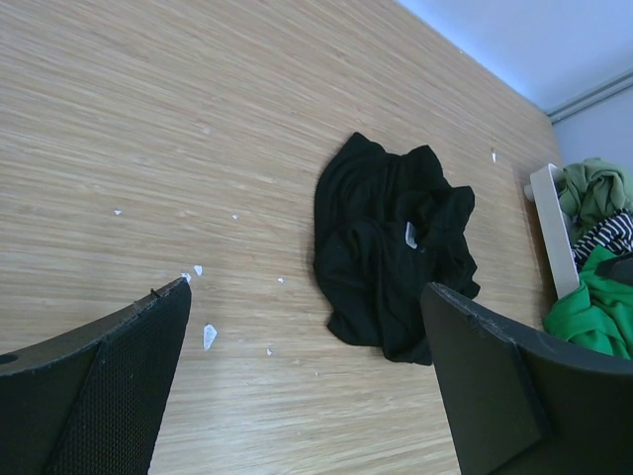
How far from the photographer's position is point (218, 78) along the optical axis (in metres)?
0.322

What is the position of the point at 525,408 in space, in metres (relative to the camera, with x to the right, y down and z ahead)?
(0.043, 0.035, 0.079)

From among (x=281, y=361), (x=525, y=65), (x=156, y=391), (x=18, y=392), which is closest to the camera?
(x=18, y=392)

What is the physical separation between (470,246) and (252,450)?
35.5 cm

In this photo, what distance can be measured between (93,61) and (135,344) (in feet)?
0.795

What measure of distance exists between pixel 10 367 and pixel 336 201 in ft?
0.996

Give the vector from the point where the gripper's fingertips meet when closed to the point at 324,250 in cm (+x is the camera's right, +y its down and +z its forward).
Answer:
(0.9, -0.9, 16.5)

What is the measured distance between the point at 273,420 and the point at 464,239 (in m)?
0.287

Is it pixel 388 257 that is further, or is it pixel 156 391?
pixel 388 257

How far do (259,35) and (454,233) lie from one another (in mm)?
283

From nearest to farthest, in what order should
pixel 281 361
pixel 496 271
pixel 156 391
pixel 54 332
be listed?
1. pixel 156 391
2. pixel 54 332
3. pixel 281 361
4. pixel 496 271

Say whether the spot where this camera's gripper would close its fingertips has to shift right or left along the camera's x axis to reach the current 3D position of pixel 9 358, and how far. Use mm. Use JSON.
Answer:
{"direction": "left", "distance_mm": 57}

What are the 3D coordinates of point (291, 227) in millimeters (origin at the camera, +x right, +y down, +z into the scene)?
(-22, -10, 323)

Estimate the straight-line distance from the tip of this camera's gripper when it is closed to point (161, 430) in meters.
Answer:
0.145

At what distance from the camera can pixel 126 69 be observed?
0.899 ft

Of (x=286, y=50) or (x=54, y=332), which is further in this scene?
(x=286, y=50)

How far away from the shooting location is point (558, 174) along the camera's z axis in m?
0.643

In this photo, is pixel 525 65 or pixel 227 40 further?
pixel 525 65

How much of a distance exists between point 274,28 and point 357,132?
0.430 ft

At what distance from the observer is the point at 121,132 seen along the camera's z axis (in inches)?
10.19

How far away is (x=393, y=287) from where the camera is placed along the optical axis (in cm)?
32.9

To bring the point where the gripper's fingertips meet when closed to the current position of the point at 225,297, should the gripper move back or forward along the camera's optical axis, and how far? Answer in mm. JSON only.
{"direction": "forward", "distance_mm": 120}

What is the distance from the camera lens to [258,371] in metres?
0.268

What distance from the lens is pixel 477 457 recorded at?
10.1cm

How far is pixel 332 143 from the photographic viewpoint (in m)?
0.385

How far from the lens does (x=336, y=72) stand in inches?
16.65

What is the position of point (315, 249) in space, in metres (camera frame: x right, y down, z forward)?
(-0.002, 0.009, 0.331)
